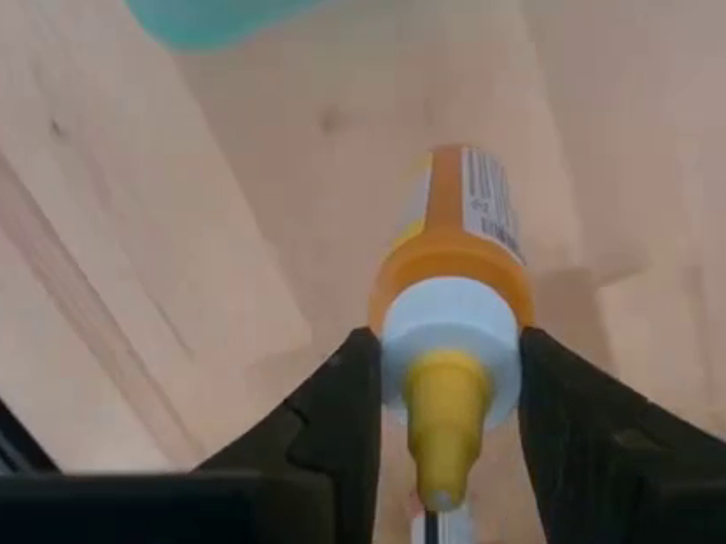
[INFO] closer: pixel 681,76 or pixel 404,392: Pixel 404,392.
[INFO] the orange bottle located at 453,254 vs pixel 363,266 farther: Pixel 363,266.
[INFO] direct distance pixel 681,76–the orange bottle located at 453,254: 18.6cm.
[INFO] nearer item, pixel 273,355 vs pixel 562,404: Pixel 562,404.
[INFO] pixel 363,266 to pixel 562,404 dist: 20.2cm.
[INFO] pixel 578,259 range from camera: 26.8cm.
